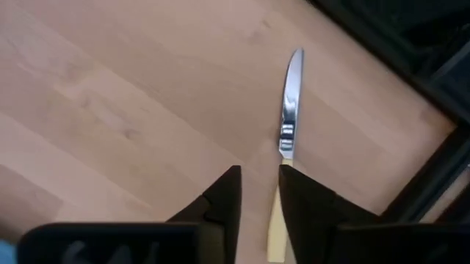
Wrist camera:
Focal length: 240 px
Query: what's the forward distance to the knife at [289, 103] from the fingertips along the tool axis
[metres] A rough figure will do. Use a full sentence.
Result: The remaining forward travel before the fingers are even with the knife at [289, 103] is 0.14 m.
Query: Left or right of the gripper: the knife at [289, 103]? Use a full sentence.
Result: For alignment with the knife at [289, 103], the direction of travel is right.
